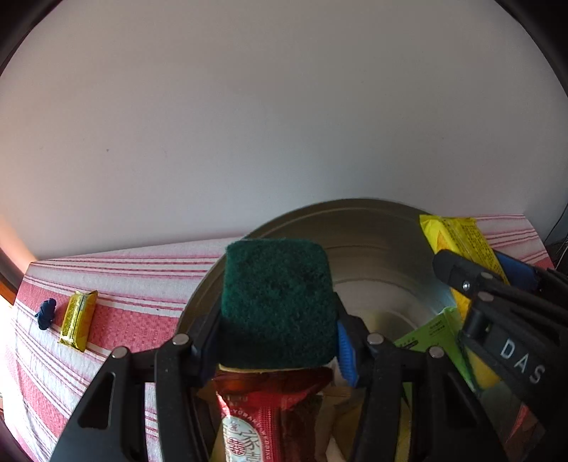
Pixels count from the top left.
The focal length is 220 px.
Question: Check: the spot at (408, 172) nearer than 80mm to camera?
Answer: No

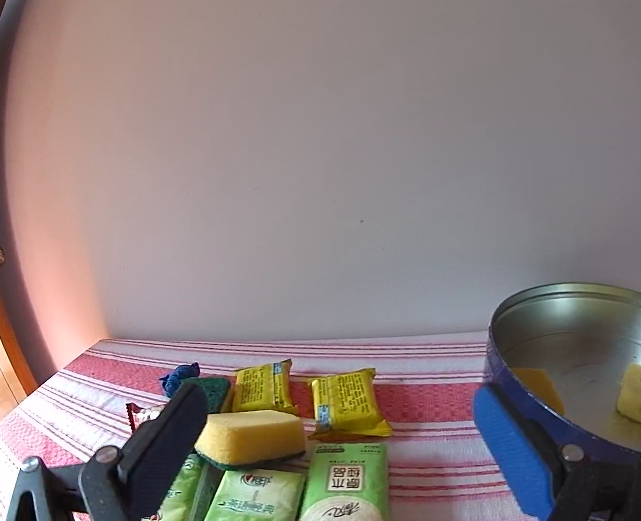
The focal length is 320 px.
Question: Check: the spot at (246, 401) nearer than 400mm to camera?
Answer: Yes

